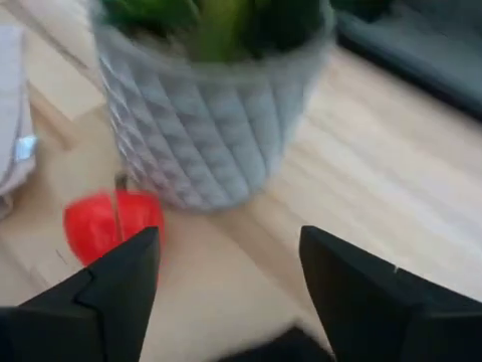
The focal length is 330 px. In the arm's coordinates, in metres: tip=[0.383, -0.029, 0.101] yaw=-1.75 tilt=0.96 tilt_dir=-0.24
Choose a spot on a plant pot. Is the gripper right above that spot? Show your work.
Plant pot: at (205, 116)
Spot straight below the gripper: (205, 319)
Offset right in the image: about -0.009 m
Offset up in the image: about 0.070 m
Image right, in the arm's axes = (cos(yaw), sin(yaw)) = (cos(-1.75), sin(-1.75)) = (-0.178, -0.984)
Image up, in the arm's axes = (-sin(yaw), cos(yaw)) = (0.984, -0.178)
Move = offset right * image right + offset up * image up = -0.009 * (-0.178, -0.984) + 0.070 * (0.984, -0.178) = (0.070, -0.004) m
Goal = tip + move = (0.383, -0.029) + (0.070, -0.004) = (0.453, -0.033) m
Length of the move = sqrt(0.070^2 + (-0.004)^2) = 0.070 m
Lined up (within 0.02 m)? 0.070 >= 0.02, so no
